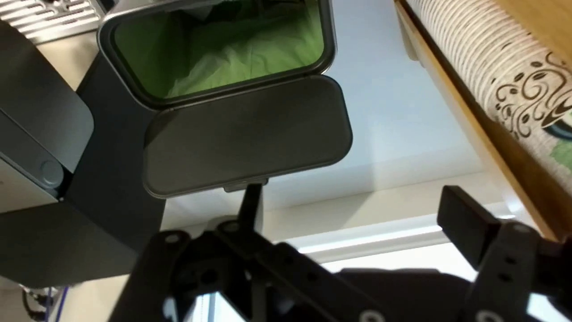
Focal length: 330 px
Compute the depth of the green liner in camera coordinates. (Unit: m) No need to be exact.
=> 0.41m
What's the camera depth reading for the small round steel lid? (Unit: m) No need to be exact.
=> Not visible
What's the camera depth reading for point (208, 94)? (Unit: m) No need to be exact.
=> 0.39m
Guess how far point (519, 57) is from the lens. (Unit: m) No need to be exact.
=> 0.28m
